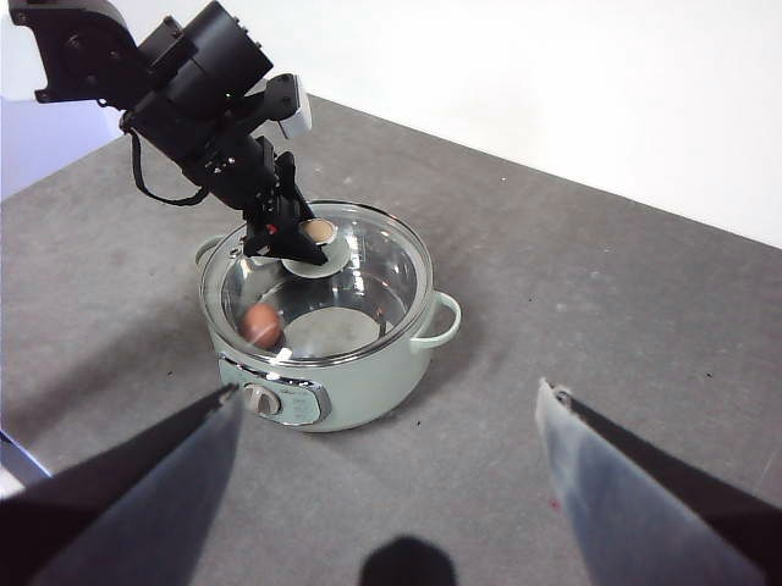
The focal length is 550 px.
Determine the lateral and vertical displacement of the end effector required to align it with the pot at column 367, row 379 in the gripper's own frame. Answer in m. 0.031 metres left; 0.194 metres down
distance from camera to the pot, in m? roughly 0.521 metres
